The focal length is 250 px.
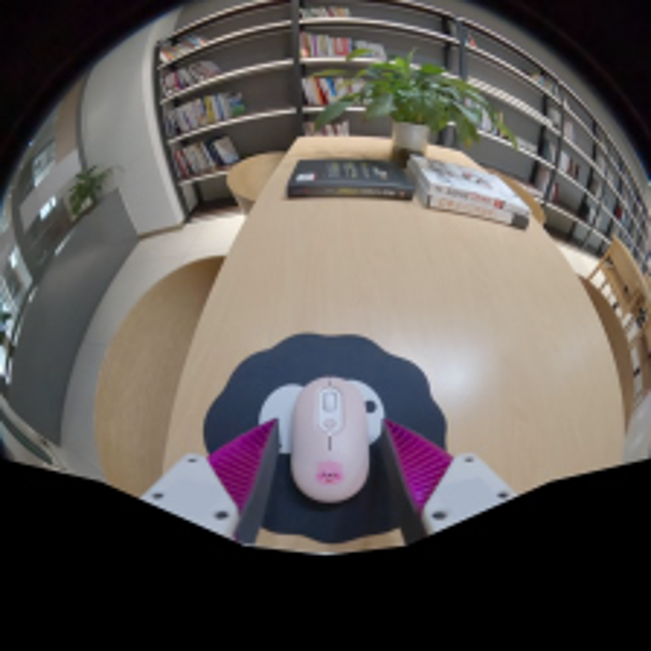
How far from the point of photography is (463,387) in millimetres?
222

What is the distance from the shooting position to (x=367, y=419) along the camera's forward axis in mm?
208

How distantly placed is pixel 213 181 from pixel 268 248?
2.277 m

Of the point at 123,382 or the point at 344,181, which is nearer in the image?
the point at 123,382

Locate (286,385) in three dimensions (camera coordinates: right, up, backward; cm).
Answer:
(-3.7, -5.6, -23.0)

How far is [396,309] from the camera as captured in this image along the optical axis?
11.08 inches

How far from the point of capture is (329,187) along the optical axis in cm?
42.9

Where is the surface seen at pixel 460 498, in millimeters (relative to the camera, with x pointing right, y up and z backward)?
(50, -65, -67)

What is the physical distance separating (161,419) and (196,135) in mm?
2317

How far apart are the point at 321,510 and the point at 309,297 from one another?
0.732 feet

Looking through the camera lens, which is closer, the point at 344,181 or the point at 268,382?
the point at 268,382

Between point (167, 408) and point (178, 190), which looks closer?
point (167, 408)

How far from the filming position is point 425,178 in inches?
16.32

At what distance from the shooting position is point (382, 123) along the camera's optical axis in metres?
1.478

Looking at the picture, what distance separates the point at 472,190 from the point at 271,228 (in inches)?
15.49

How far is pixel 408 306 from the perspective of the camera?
0.930 feet

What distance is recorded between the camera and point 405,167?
56.5 cm

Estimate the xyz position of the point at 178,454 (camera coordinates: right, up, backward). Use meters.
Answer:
(-0.141, -0.125, -0.189)

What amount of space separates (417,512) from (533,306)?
35.9 centimetres

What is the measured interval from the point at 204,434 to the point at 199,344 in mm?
106

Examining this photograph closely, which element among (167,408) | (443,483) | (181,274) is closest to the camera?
(443,483)

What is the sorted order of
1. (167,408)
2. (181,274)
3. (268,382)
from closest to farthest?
(268,382) < (167,408) < (181,274)

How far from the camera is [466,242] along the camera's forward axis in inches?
14.21
